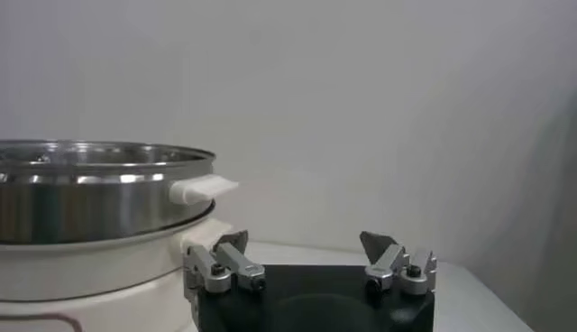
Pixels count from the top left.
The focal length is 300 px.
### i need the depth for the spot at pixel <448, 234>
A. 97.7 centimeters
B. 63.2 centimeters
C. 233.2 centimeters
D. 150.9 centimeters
B.

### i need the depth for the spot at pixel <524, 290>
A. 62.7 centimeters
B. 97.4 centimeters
A.

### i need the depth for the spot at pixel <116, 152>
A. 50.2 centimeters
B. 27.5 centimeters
A.

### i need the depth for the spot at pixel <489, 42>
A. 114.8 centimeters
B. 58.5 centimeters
B.

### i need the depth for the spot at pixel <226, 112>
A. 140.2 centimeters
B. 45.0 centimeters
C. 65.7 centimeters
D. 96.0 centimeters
C.

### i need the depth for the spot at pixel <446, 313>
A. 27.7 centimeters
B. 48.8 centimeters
B.

